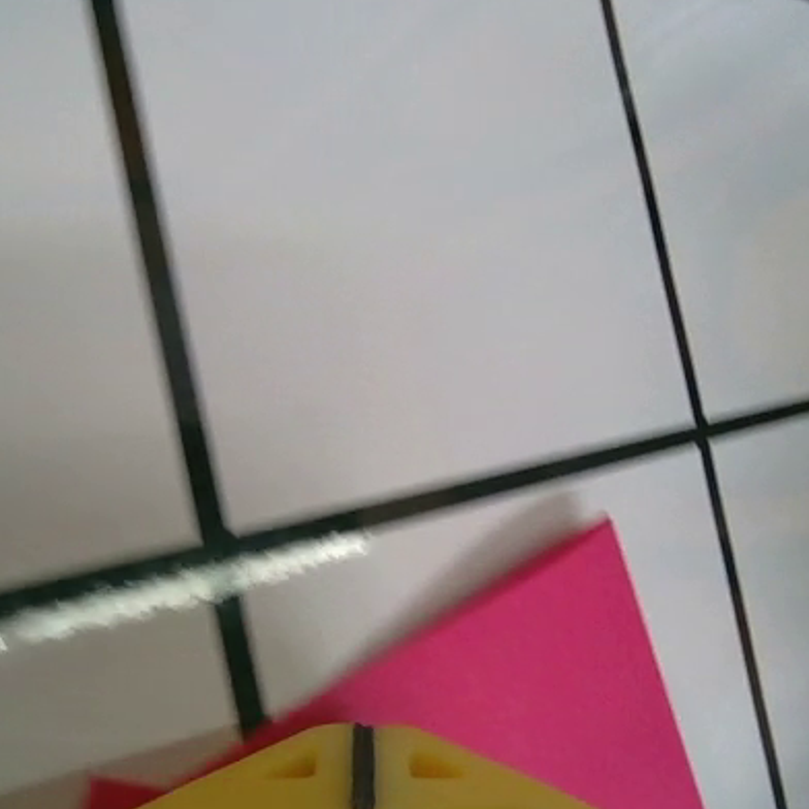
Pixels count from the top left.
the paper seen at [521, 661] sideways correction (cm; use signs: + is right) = 2.3
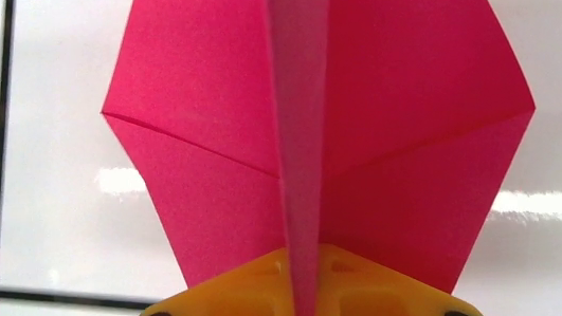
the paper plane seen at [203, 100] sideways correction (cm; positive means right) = -2.3
